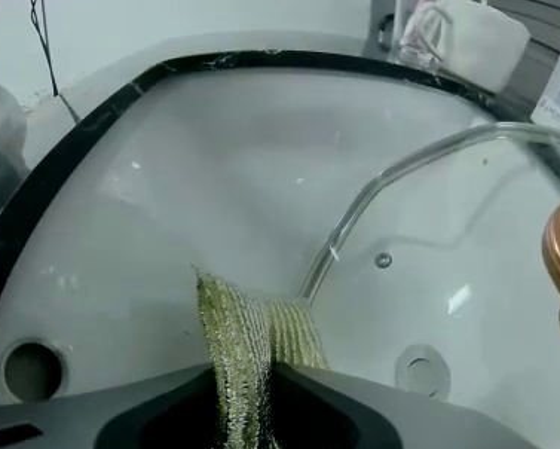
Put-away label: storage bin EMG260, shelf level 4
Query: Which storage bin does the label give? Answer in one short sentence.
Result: The label gives storage bin EMG260.
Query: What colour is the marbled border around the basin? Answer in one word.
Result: Black
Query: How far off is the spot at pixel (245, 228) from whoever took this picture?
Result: Approx. 182 mm
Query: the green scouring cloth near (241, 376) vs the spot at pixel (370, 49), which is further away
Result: The spot at pixel (370, 49)
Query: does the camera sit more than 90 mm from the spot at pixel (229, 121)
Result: Yes
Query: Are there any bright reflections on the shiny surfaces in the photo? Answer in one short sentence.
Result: Yes, small bright reflections show on the shiny surfaces.
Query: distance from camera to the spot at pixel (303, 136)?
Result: Approx. 197 mm
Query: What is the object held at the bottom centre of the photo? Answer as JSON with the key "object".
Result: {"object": "scouring pad"}
